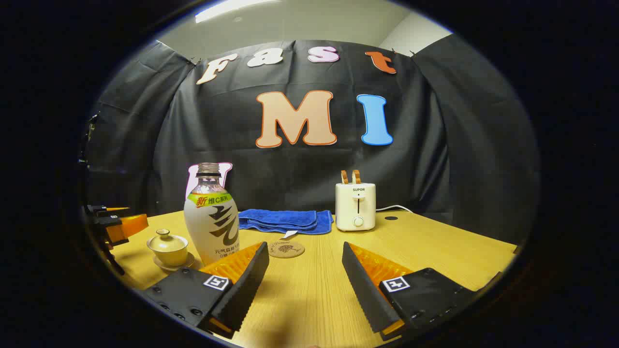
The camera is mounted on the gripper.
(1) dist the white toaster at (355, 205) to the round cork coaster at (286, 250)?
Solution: 24.5 centimeters.
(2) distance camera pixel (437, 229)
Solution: 35.2 centimeters.
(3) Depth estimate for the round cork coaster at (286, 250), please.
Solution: 35.7 centimeters.
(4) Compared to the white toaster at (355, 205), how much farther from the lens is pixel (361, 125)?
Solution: 25.0 centimeters.
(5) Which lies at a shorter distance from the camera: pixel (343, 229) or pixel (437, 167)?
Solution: Pixel (343, 229).
